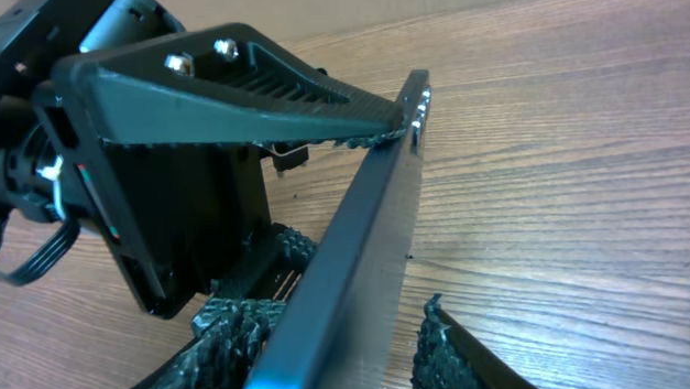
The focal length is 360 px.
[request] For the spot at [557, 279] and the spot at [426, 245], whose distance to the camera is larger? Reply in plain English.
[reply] Looks like the spot at [426, 245].
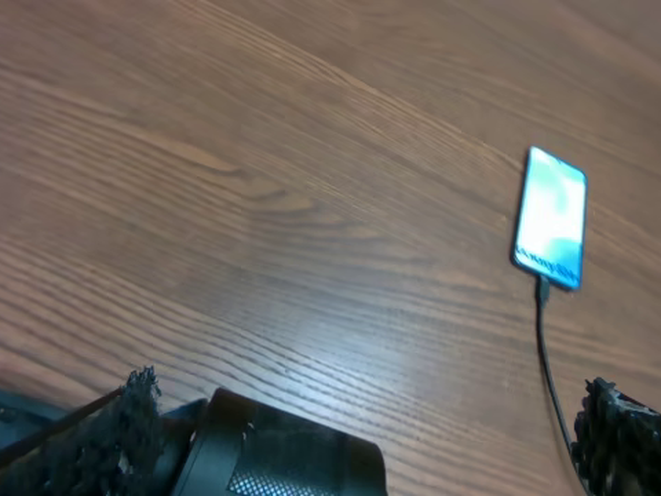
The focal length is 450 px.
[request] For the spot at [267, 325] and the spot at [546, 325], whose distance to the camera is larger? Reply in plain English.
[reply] Looks like the spot at [546, 325].
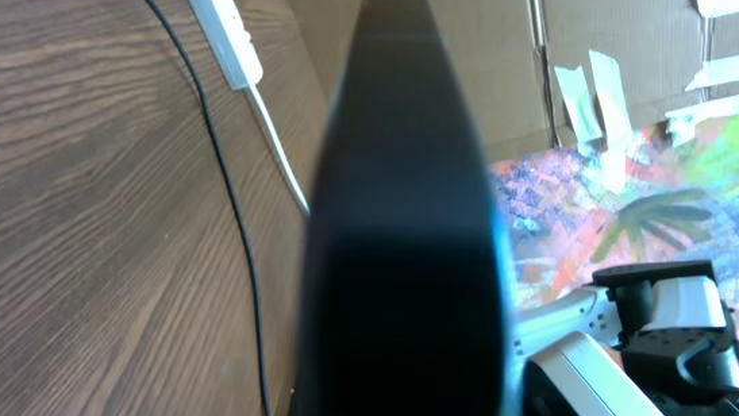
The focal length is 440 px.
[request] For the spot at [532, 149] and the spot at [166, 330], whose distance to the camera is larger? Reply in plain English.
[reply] Looks like the spot at [532, 149].
